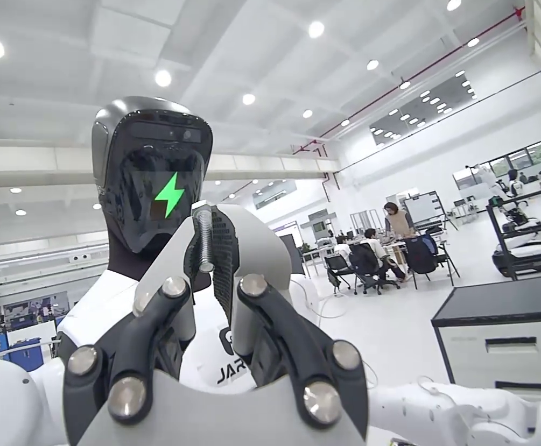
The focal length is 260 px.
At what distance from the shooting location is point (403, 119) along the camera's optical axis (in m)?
5.68

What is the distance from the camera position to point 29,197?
3.74 metres

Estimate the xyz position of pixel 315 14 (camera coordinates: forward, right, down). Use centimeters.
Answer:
(317.1, 53.8, -254.5)

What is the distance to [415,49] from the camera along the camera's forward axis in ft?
14.37

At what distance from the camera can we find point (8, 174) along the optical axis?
9.554 feet

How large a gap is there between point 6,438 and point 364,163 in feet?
21.56

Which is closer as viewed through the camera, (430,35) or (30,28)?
(30,28)

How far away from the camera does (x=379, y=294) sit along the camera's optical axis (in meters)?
3.78

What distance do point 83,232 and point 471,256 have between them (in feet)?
21.71

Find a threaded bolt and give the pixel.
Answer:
(203,239)

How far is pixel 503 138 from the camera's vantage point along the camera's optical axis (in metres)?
4.50

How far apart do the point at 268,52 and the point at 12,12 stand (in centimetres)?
281.6

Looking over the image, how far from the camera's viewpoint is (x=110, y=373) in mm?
63

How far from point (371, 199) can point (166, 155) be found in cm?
614.4

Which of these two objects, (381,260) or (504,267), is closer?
(504,267)

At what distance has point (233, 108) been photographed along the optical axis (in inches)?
166.73

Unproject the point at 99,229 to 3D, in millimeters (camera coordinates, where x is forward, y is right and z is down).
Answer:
(4863, -3568, 144)

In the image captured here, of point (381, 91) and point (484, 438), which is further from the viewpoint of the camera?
point (381, 91)
